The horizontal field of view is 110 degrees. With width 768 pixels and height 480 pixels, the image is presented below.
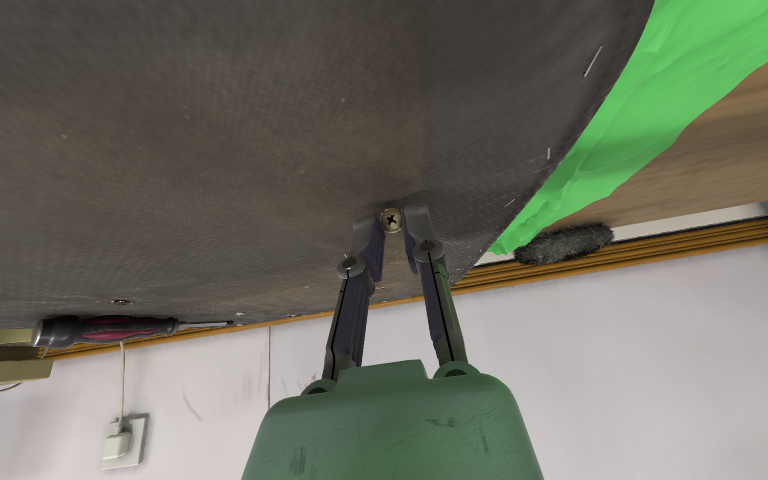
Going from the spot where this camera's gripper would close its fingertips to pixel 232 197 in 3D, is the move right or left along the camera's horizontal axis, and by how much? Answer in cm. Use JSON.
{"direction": "left", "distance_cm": 7.7}

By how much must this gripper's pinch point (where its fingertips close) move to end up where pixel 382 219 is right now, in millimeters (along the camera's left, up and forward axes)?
(5, 10, 11)

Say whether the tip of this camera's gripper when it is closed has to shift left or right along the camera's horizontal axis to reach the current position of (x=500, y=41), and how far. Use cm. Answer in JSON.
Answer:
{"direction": "right", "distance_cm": 2.9}

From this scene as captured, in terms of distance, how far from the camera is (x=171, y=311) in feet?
1.031

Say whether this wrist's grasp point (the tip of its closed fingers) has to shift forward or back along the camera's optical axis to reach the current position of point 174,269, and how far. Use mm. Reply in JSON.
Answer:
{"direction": "forward", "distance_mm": 74}

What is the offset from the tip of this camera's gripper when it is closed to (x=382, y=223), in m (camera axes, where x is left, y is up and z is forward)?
(0.005, 0.008, 0.011)

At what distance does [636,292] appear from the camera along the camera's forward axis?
55.7 centimetres

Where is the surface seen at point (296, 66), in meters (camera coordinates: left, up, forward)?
(0.025, 0.049, 0.077)

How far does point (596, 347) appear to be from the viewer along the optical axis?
1.745ft

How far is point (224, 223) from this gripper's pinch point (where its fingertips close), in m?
0.097

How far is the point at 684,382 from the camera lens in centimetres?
49.5

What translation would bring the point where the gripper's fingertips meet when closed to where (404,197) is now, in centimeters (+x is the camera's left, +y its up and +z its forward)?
(-0.7, 2.4, 2.3)

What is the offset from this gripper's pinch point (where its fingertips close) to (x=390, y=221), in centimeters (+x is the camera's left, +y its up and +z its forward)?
(0.1, 0.9, 1.2)

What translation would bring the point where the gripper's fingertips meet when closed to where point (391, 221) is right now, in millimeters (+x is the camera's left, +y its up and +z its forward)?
(0, 9, 12)

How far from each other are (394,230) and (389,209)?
1.1 centimetres

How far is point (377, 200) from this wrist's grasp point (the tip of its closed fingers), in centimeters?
3.3

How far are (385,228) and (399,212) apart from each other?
0.036 feet

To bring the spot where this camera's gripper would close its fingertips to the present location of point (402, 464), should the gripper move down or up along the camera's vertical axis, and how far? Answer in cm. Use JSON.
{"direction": "down", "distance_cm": 3.7}

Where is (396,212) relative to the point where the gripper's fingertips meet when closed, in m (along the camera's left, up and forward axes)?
(-0.002, 0.014, 0.009)
